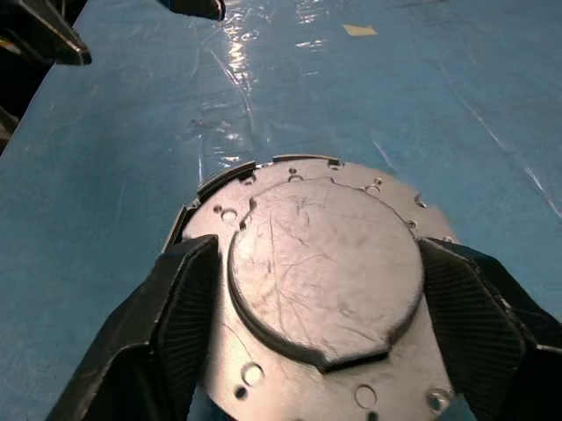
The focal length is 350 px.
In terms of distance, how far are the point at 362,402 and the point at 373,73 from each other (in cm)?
24.8

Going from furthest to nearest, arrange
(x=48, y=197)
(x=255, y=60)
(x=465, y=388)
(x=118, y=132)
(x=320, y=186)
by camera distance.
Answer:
(x=255, y=60)
(x=118, y=132)
(x=48, y=197)
(x=320, y=186)
(x=465, y=388)

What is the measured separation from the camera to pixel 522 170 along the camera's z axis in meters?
0.19

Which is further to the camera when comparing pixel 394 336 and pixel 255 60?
pixel 255 60

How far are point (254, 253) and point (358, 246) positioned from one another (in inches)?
1.13

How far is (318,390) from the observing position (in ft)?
0.25

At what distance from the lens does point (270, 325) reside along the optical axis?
8.0cm

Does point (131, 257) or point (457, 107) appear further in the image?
point (457, 107)

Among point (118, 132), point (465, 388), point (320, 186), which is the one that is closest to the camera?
point (465, 388)

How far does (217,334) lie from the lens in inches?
3.39

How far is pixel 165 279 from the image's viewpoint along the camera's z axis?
0.07 m

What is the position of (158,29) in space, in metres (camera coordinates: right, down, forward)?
(-0.121, -0.187, 0.350)

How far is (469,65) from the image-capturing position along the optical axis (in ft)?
0.88

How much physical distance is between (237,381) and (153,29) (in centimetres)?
37.3

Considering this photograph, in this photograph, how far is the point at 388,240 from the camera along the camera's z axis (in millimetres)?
96

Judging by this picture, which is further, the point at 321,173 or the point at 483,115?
the point at 483,115

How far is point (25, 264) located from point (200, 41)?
0.805 ft

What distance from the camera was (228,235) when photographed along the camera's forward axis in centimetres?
10.6

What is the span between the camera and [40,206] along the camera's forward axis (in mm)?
198

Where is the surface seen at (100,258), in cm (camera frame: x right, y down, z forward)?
(-8.8, 2.3, 17.2)

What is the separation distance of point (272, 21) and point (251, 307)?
1.101 ft

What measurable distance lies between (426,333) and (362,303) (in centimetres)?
1.8

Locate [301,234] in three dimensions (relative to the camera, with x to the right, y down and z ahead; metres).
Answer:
(0.007, 0.006, 0.098)
